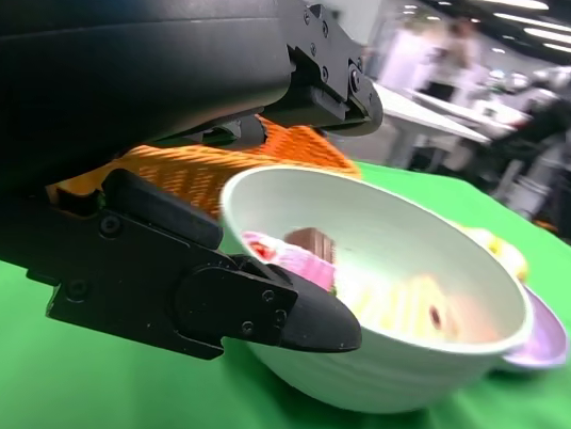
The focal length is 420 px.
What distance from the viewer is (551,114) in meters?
1.879

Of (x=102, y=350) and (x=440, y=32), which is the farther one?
(x=440, y=32)

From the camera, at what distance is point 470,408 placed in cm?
29.9

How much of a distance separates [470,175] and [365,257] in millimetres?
1839

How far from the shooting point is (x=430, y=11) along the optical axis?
4965mm

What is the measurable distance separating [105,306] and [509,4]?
227.29 inches

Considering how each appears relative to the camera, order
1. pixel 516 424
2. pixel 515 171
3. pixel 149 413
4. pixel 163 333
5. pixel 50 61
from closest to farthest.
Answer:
pixel 50 61, pixel 163 333, pixel 149 413, pixel 516 424, pixel 515 171

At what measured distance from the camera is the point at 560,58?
4.566 m

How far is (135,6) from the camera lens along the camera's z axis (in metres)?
0.071

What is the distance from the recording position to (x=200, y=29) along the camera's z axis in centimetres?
7.9

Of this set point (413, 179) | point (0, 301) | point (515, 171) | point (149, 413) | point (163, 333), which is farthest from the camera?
point (515, 171)

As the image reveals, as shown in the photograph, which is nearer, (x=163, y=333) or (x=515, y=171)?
(x=163, y=333)

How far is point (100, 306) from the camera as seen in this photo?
9.7 centimetres

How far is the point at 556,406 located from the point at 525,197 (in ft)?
8.996

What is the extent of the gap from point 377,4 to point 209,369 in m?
1.403

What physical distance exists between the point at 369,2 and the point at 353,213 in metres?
1.278

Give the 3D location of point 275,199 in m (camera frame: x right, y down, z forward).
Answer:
(-0.008, -0.012, 0.323)

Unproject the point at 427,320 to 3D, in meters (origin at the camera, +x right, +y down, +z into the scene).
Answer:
(0.095, 0.071, 0.276)

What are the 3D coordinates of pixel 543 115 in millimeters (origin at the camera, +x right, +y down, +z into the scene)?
(1202, -458, 1881)

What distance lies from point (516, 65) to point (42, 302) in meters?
5.662

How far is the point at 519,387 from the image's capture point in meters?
0.337

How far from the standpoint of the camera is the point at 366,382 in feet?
0.617
